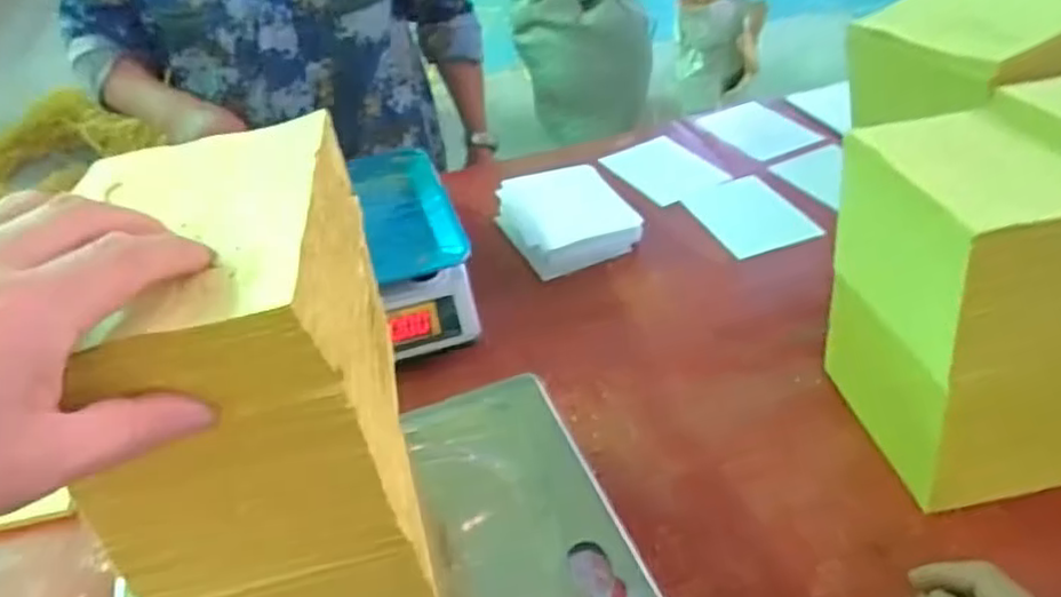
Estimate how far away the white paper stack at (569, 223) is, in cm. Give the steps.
Endpoints: (509, 240), (624, 199)
True span ≈ 13.9 cm
Span in pixels = √((624 - 509)² + (240 - 199)²) = 122 px
Focal length ≈ 760 px
Depth = focal length · true span / span in pixels = 760 · 13.9 / 122 = 86.6 cm
